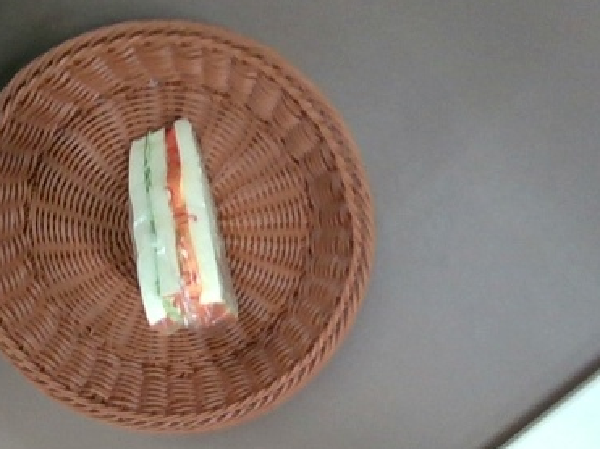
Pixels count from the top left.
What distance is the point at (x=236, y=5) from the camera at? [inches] 18.3
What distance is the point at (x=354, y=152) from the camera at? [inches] 17.2
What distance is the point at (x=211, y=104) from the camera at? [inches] 18.1
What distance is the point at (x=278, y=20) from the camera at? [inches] 18.4
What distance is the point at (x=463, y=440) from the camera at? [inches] 21.3
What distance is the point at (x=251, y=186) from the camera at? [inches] 18.5
